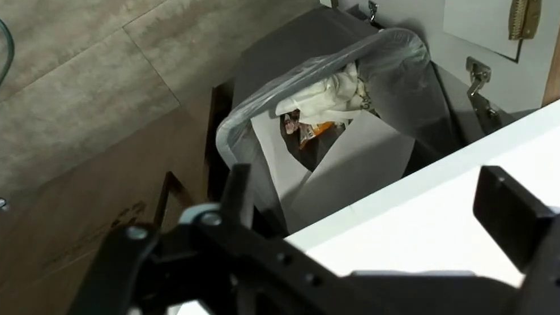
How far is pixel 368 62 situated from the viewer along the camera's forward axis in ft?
2.616

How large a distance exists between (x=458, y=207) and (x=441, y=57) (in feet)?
0.953

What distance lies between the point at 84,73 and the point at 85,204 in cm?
42.6

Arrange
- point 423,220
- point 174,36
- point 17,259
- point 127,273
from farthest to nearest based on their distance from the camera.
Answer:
point 174,36 > point 17,259 > point 423,220 > point 127,273

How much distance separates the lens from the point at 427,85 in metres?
0.698

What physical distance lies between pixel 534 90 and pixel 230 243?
1.490 feet

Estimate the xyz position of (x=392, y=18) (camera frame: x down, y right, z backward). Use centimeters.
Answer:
(-27.8, 22.5, -82.0)

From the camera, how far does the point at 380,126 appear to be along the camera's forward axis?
2.836 feet

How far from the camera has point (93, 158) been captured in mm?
1194

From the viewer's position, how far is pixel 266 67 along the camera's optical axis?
88.6 cm

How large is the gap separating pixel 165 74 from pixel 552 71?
98.9 cm

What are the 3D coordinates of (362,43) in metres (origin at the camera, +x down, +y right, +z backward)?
(-0.182, 0.133, -0.658)

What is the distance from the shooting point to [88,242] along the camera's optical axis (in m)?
0.764

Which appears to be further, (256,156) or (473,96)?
(256,156)

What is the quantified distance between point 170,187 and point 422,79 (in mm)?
466

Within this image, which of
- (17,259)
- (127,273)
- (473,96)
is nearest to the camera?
(127,273)

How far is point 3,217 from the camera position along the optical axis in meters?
1.187

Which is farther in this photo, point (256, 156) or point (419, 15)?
point (256, 156)

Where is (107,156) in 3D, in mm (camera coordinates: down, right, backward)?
(-5, -470, -1142)

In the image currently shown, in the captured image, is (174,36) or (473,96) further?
(174,36)

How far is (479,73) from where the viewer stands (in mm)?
540

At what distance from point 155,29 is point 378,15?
0.596 m

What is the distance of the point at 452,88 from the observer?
2.156 ft
